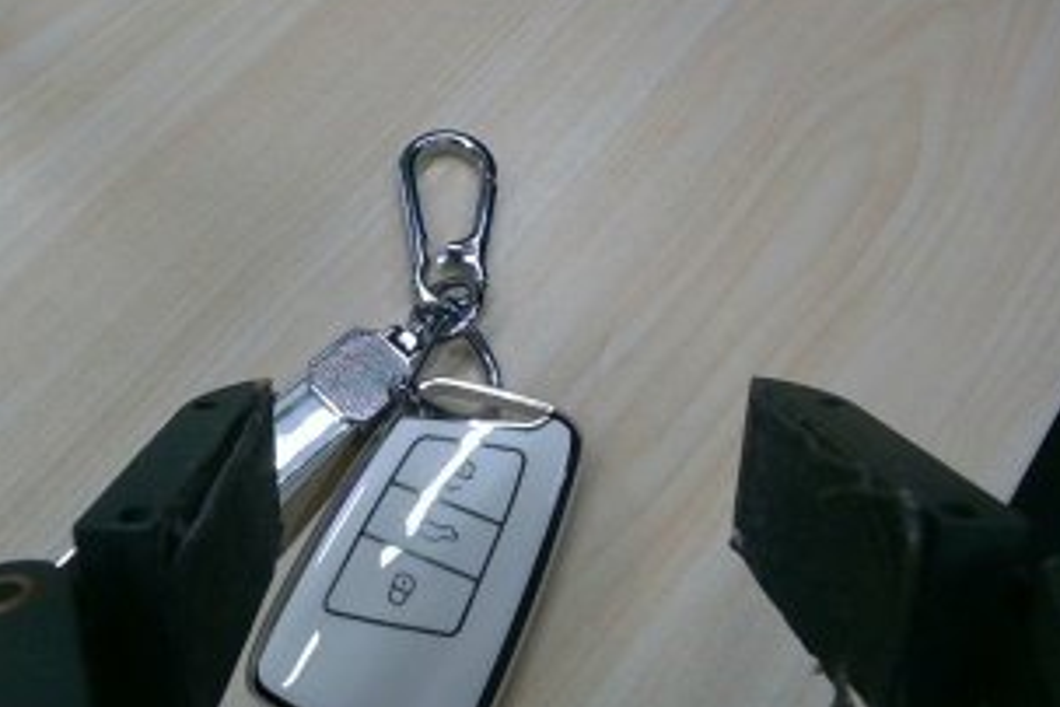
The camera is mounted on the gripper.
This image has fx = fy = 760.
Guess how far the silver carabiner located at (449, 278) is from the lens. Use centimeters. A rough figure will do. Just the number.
16
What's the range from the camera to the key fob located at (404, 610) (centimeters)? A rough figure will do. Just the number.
13
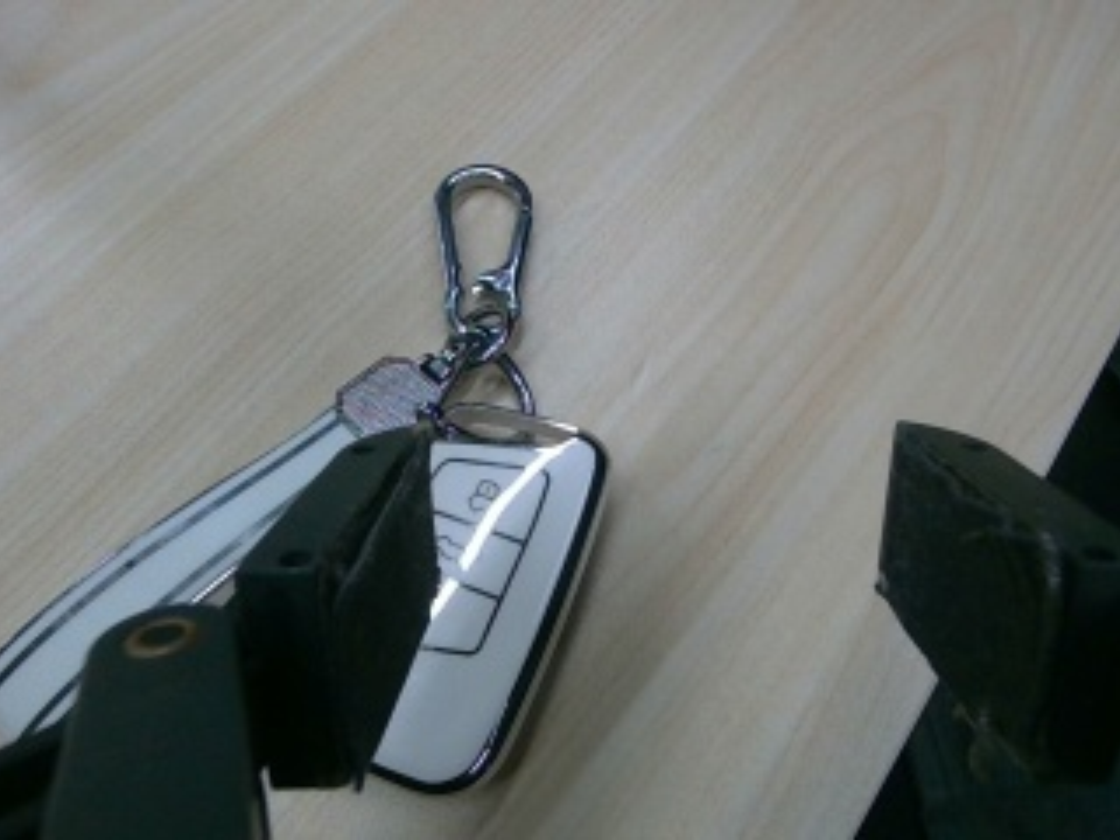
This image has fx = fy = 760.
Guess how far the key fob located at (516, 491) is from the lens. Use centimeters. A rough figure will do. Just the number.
14
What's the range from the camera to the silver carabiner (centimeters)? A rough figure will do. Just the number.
16
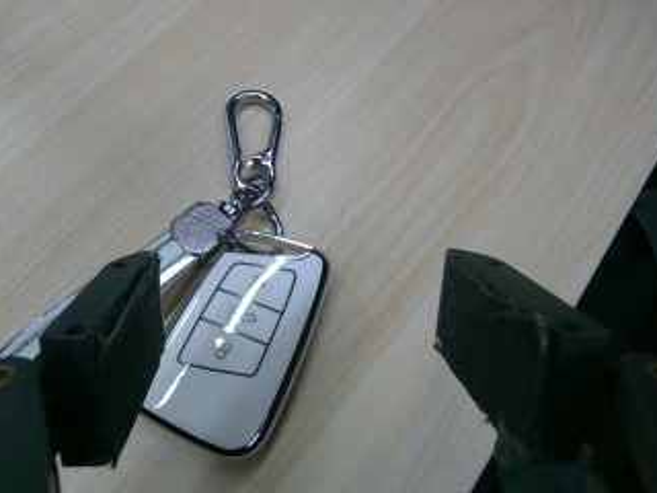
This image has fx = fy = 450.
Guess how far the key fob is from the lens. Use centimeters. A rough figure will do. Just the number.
13
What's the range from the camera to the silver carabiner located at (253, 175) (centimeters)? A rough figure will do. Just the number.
16
